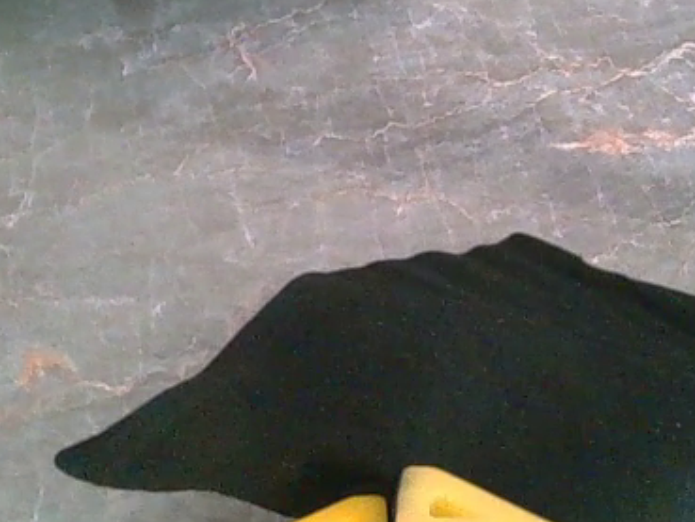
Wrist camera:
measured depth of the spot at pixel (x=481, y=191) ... 29.7 centimeters
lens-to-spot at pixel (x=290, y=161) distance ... 29.1 centimeters
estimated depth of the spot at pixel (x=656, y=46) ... 31.0 centimeters
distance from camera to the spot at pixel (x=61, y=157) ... 28.3 centimeters
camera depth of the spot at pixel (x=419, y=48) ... 30.0 centimeters
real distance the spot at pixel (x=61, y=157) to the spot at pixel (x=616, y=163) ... 22.2 centimeters
